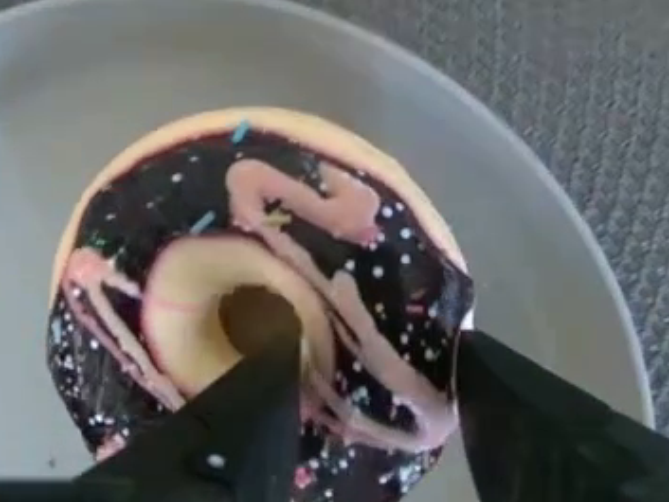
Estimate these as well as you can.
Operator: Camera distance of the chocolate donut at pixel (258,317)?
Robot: 0.107 m
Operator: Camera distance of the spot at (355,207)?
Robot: 0.100 m
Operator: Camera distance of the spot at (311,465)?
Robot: 0.105 m
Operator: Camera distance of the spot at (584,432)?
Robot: 0.071 m
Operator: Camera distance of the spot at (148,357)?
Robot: 0.104 m
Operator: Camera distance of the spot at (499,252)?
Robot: 0.138 m
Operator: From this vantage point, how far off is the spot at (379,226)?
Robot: 0.100 m
